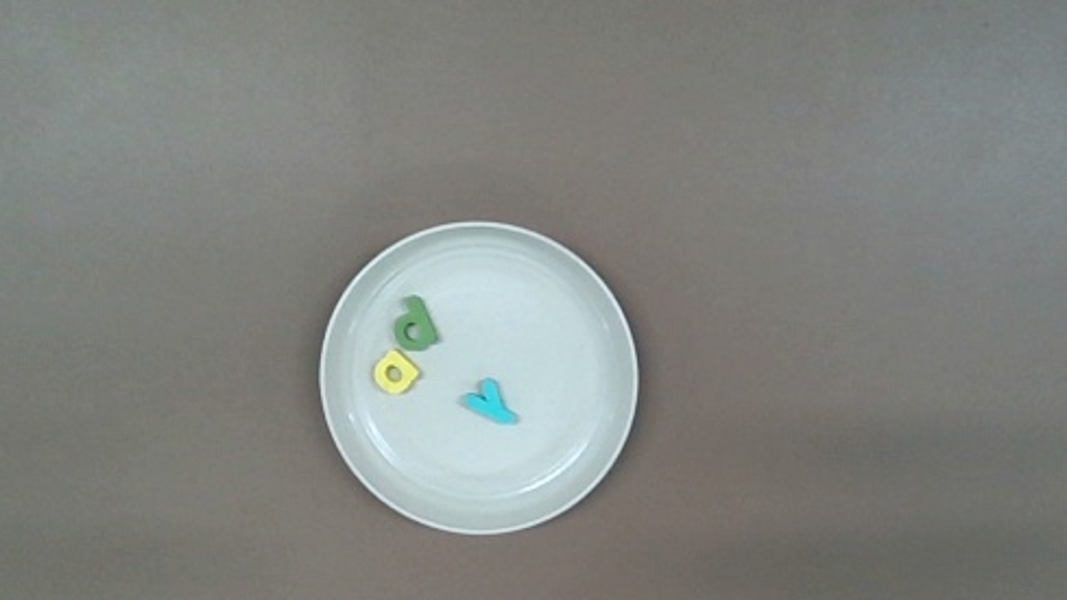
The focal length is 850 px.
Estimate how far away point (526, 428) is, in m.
0.553
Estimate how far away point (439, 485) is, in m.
0.558
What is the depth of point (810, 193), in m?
0.524
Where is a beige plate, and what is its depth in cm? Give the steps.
Pixel: (537, 485)
Edge pixels: (319, 378), (640, 378)
Apparent size = 640 - 319 = 321 px
Real size ≈ 20.0 cm
Depth = focal length * real size / apparent size = 850 * 20.0 / 321 = 53.0 cm
